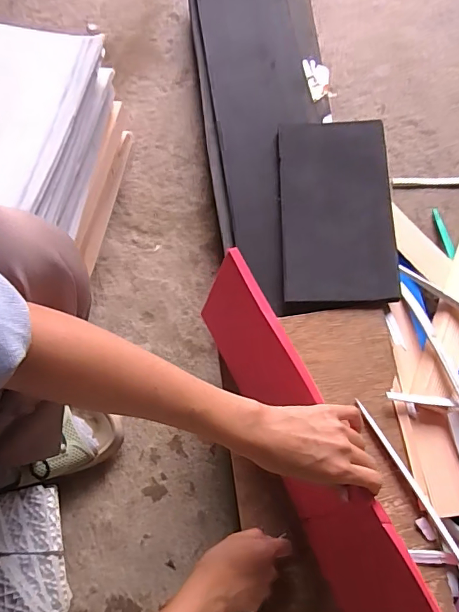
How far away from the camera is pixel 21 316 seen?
27.7cm

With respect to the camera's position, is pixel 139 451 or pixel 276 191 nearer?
pixel 139 451

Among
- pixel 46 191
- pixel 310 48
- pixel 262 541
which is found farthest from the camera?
pixel 310 48

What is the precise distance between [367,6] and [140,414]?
916 millimetres

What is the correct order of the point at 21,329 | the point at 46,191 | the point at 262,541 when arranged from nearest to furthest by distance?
the point at 21,329 → the point at 262,541 → the point at 46,191

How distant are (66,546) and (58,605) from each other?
8.7cm

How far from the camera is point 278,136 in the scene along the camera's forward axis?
0.71m

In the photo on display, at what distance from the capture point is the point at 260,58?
30.82 inches

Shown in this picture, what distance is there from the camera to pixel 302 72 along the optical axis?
0.78m

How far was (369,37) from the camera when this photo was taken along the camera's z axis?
897 mm

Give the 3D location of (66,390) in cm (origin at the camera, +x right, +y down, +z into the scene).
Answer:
(-12.0, 6.5, 31.4)

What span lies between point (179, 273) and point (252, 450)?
388 millimetres

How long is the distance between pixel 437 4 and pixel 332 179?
1.701 feet

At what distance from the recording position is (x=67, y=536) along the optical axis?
55.3 centimetres

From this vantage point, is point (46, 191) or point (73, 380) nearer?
point (73, 380)

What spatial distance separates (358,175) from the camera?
66.8 centimetres

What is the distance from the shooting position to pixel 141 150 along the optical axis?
78.0cm

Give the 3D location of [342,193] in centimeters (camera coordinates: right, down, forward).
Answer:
(15.3, -14.4, 65.8)

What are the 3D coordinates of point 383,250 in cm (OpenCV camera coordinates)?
(20.1, -6.4, 62.1)

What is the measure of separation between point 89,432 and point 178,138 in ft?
1.67

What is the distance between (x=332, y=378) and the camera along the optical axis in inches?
22.38

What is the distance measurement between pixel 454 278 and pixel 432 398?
19.7 centimetres

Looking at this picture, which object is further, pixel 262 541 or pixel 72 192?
pixel 72 192
